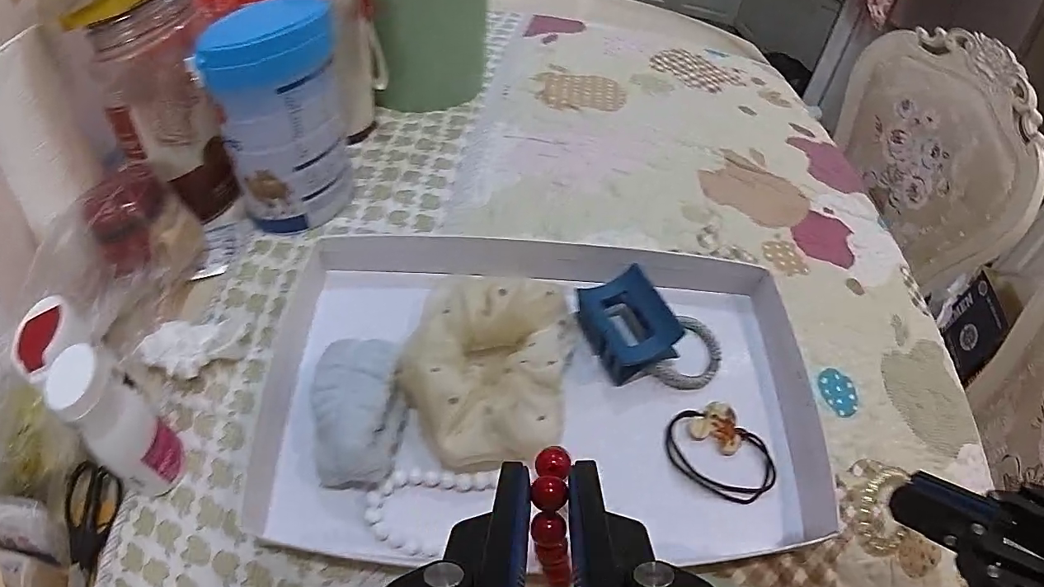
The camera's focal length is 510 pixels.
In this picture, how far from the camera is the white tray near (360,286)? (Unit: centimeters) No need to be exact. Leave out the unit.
34
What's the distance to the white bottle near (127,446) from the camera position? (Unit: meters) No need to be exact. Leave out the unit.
0.20
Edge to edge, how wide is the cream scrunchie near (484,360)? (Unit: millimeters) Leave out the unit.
91
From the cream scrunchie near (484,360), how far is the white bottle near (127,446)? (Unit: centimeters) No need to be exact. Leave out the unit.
22
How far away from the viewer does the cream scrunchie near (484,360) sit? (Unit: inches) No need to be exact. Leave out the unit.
12
